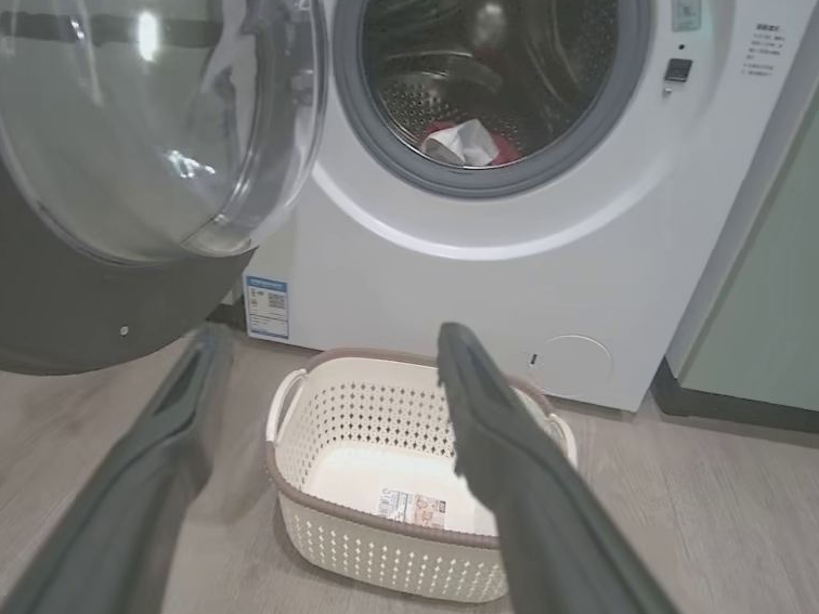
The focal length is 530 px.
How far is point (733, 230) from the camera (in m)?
0.61
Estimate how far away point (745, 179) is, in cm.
57.9
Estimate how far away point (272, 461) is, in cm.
50.9
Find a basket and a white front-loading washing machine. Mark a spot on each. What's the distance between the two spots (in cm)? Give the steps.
Basket: at (389, 523), depth ≈ 45.3 cm
White front-loading washing machine: at (625, 66), depth ≈ 54.7 cm
Gap across the image ≈ 49.8 cm
Depth gap = 54.7 - 45.3 = 9.4 cm
Distance = sqrt(gap across the image^2 + depth gap^2) = sqrt(49.8^2 + 9.4^2) = 50.7 cm
